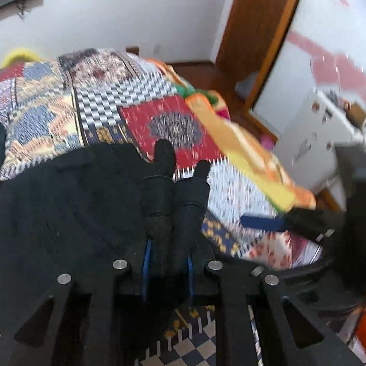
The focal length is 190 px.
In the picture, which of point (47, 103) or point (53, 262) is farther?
point (47, 103)

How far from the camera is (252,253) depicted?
0.713 ft

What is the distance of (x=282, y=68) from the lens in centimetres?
96.2

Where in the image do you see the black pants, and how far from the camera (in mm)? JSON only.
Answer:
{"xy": [55, 212], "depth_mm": 147}

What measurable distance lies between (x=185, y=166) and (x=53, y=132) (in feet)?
0.850

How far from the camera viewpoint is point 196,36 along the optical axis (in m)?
1.576

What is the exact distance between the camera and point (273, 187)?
0.338m

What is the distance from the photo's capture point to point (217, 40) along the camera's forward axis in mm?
1758

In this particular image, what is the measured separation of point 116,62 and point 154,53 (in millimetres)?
1416

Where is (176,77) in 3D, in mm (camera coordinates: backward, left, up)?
(-450, 13, 290)

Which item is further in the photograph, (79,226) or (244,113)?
(244,113)

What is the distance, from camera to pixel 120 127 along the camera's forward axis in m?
0.344

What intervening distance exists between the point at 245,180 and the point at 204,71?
201.5cm

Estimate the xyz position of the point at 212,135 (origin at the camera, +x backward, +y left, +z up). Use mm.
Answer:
(-396, -66, 105)

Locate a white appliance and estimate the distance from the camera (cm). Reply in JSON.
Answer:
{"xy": [318, 131], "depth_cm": 71.2}

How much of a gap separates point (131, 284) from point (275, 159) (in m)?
0.471

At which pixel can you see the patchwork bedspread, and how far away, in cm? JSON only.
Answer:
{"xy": [168, 125], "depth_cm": 38.0}

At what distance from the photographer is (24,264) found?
105mm

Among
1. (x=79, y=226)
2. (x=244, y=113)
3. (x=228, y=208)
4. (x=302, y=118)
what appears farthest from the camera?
(x=244, y=113)

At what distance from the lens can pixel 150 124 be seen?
0.370 meters
